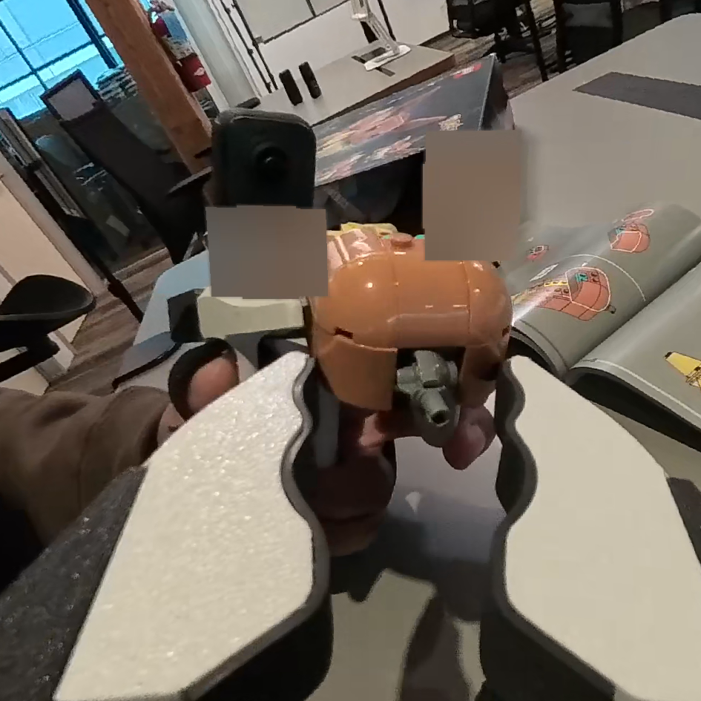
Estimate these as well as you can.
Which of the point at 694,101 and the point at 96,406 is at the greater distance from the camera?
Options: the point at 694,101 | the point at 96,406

the point at 694,101

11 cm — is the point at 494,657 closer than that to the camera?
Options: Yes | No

Yes

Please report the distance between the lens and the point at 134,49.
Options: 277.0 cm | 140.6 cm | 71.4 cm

277.0 cm

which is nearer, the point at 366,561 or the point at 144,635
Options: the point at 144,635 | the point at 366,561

the point at 144,635

